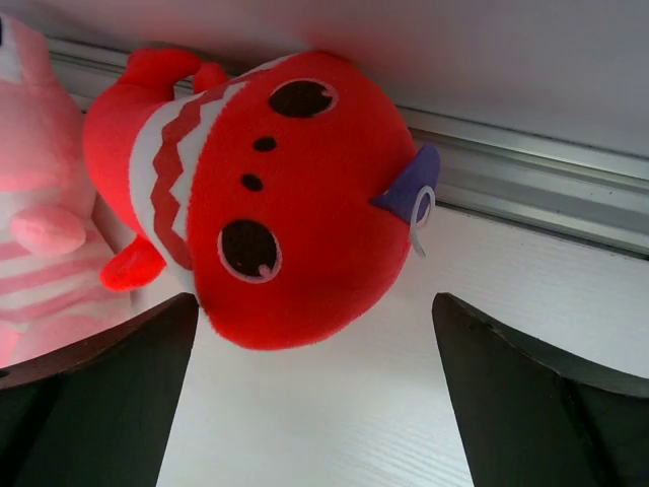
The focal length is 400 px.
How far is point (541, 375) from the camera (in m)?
0.078
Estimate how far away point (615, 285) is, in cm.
19.3
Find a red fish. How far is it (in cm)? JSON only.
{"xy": [250, 185], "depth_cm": 12.3}
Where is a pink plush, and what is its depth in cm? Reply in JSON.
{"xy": [55, 301], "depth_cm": 21.4}
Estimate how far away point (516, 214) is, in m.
0.199
